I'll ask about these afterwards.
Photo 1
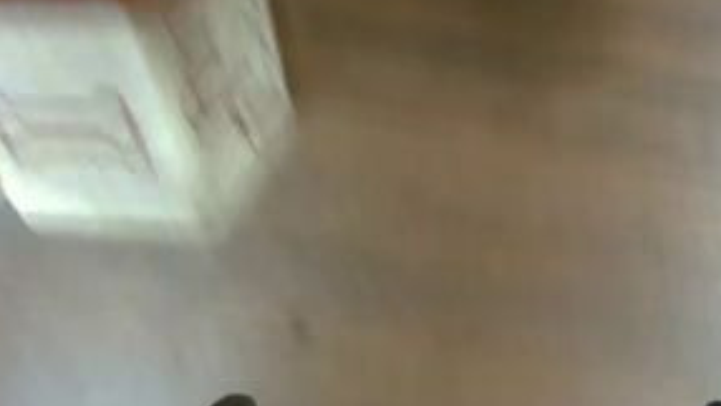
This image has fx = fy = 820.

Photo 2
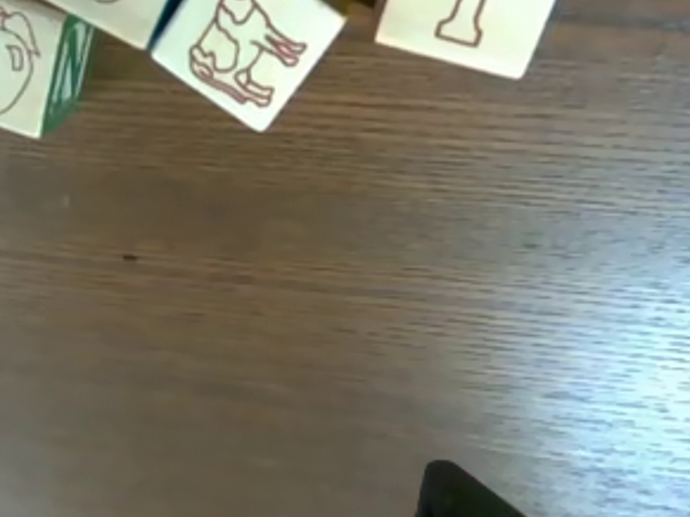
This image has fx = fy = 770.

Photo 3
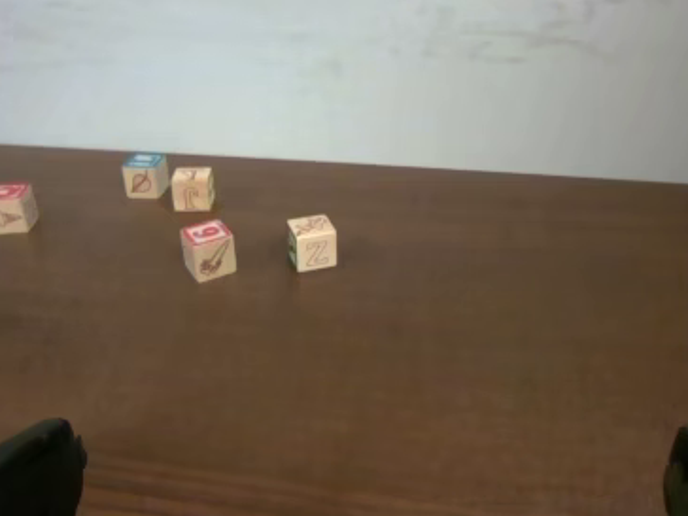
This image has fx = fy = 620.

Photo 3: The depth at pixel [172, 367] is 36.9 centimeters.
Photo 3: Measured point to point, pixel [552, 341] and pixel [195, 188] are 31.5 centimeters apart.
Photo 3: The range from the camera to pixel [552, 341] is 39.0 centimeters.
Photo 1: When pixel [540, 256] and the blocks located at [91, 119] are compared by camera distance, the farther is pixel [540, 256].
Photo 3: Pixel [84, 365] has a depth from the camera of 37.1 centimeters.
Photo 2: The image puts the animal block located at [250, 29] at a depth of 15.6 centimeters.
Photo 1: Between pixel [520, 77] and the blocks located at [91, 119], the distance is 5.9 centimeters.
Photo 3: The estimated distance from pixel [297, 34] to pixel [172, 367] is 34.2 centimeters.
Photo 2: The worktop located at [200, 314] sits 22.2 centimeters from the camera.
